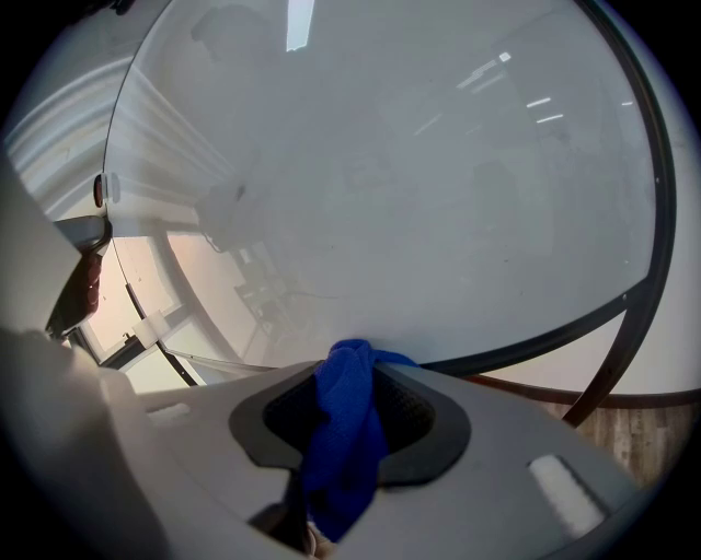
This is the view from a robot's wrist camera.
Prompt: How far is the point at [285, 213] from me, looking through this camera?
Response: 3.2 inches

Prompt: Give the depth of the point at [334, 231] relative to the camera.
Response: 3.2 inches

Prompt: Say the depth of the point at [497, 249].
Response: 2.5 inches

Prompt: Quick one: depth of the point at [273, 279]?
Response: 4.0 inches

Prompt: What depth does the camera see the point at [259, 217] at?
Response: 3.4 inches

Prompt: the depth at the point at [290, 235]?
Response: 3.4 inches

